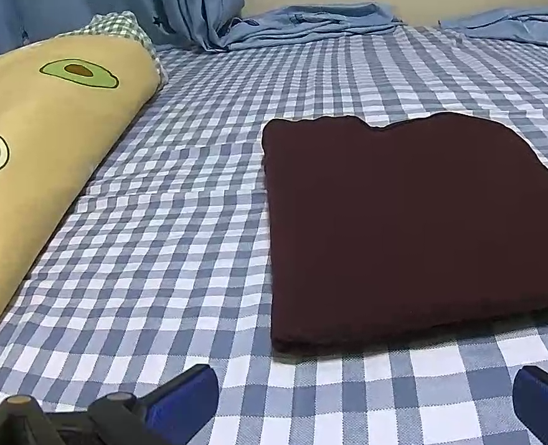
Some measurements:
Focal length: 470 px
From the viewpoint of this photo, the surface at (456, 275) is 29.0 cm away.
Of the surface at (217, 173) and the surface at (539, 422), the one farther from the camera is the surface at (217, 173).
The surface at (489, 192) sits 37.3 cm from the camera.
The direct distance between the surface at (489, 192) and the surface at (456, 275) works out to 12.3 cm.
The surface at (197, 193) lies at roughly 51.0 cm from the camera.
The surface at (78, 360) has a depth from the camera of 31.8 cm.
